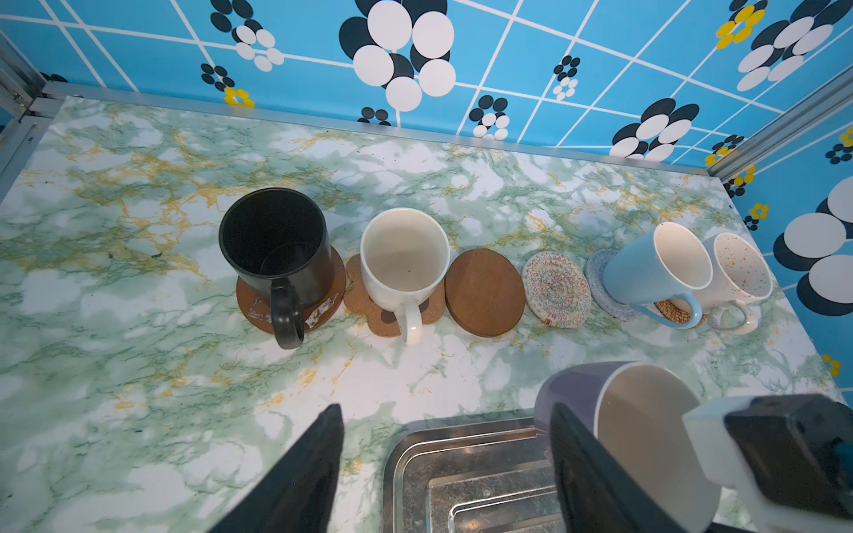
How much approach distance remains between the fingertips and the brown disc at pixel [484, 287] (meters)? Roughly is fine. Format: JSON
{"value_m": 0.27}
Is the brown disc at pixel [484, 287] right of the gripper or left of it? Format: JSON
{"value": "right"}
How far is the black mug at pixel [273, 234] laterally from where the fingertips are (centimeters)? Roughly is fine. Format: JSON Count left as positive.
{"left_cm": 17}
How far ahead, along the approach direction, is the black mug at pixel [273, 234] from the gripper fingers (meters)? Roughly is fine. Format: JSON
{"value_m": 0.22}
